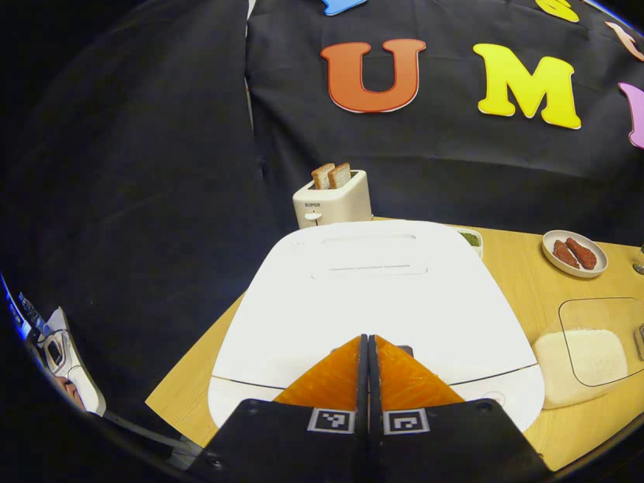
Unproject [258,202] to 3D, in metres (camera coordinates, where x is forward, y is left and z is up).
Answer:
(0.832, 0.224, 0.149)

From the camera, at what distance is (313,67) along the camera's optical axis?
58.2cm

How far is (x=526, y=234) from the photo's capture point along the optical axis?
19.95 inches

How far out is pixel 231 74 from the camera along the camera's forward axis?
1.908 feet

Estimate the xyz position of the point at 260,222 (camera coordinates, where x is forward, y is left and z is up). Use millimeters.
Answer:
(860, 222, 73)

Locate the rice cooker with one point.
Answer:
(371, 299)

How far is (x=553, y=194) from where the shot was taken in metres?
0.490

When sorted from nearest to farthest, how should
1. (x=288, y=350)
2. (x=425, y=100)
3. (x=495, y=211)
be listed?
1. (x=288, y=350)
2. (x=425, y=100)
3. (x=495, y=211)

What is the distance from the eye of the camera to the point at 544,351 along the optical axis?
20.1 cm

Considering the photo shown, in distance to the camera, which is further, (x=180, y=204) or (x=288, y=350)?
(x=180, y=204)

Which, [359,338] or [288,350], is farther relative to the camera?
[288,350]

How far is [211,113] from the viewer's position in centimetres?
60.5

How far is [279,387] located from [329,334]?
62 mm

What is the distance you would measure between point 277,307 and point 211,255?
645 mm

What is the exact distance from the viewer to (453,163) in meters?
0.608

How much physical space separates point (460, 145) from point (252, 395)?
75.2 cm

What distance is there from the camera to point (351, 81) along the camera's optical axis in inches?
22.81

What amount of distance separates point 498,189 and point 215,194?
864 millimetres
